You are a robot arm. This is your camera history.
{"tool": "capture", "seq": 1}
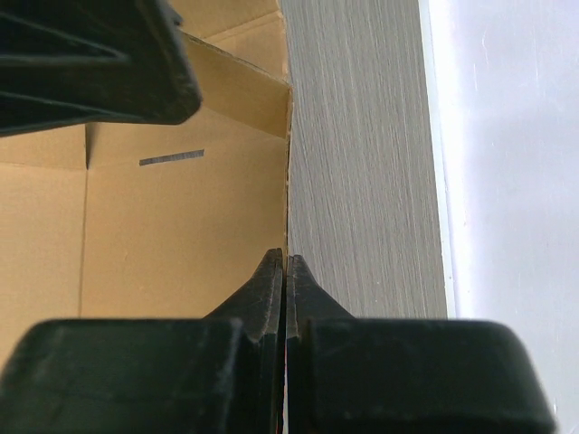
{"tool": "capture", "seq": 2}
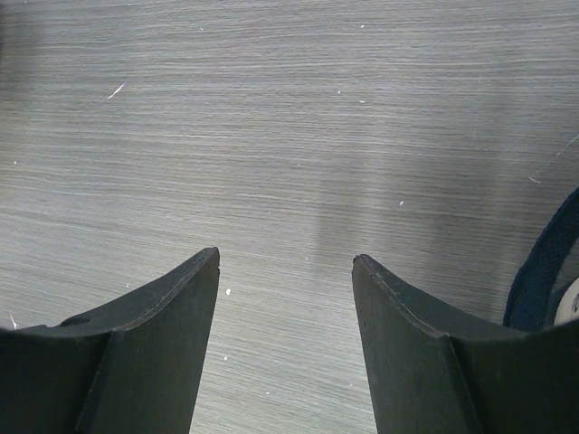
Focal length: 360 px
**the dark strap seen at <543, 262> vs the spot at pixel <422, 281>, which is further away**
the spot at pixel <422, 281>

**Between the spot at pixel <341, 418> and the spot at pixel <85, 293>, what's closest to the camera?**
the spot at pixel <341, 418>

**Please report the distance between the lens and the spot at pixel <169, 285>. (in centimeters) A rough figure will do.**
about 10 cm

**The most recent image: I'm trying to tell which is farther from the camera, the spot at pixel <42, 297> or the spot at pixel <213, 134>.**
the spot at pixel <42, 297>

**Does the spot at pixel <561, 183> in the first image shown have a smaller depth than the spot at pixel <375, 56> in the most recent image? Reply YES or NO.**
NO

